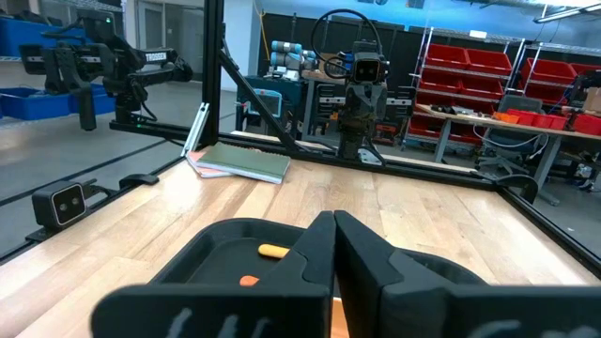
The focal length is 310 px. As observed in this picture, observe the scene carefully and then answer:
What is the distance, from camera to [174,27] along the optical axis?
199.27 inches

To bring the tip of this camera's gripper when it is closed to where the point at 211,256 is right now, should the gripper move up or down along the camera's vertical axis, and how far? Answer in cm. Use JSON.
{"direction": "down", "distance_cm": 8.4}

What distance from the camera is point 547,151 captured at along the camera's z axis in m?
3.13

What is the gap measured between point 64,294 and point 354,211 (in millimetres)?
395

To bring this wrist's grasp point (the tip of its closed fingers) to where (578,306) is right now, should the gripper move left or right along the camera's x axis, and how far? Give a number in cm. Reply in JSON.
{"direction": "right", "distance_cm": 2.1}

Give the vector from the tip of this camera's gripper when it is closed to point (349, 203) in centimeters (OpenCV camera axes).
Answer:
(7.6, 4.3, 44.0)

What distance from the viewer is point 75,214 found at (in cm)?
38.6

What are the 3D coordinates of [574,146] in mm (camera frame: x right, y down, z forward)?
(2967, -244, 3272)

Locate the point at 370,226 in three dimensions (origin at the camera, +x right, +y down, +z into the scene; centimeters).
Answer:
(10.7, 9.0, 47.7)

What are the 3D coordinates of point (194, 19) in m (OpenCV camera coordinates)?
(-1.782, -2.495, 5.005)

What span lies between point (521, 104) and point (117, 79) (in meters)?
3.96

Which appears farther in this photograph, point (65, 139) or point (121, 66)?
point (65, 139)

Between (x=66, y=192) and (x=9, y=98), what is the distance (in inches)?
140.03

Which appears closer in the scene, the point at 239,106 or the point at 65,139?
the point at 239,106

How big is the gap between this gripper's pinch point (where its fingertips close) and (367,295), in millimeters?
44

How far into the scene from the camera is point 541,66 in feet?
12.50

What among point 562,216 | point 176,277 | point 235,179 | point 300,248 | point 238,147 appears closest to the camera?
point 300,248

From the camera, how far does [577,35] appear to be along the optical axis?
399.0cm

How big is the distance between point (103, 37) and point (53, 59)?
121 mm

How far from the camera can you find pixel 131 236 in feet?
1.25

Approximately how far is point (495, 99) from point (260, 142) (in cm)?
409.2

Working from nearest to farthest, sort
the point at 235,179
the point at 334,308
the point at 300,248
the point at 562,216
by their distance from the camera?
the point at 300,248 → the point at 334,308 → the point at 235,179 → the point at 562,216

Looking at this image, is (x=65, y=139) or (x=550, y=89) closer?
(x=65, y=139)

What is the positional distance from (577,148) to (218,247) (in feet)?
13.99

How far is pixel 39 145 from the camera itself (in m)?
3.04

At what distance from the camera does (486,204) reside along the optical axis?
62.3 centimetres

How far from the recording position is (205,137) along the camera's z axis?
74.8 centimetres
